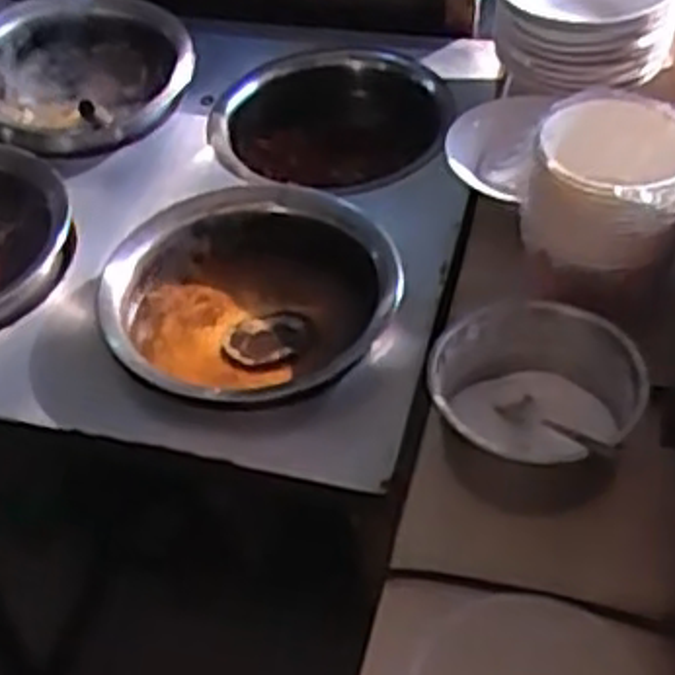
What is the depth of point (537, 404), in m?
0.775
